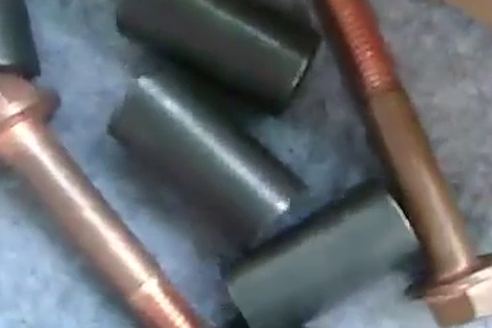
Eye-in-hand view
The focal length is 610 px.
Question: what depth is the dark sleeve at
Answer: 11.0 centimetres.

Question: length the dark sleeve please
Answer: 3.4 centimetres.

Question: With the gripper opened to 3.8 centimetres, will the dark sleeve fit between the fingers? Return a boolean.
Answer: True

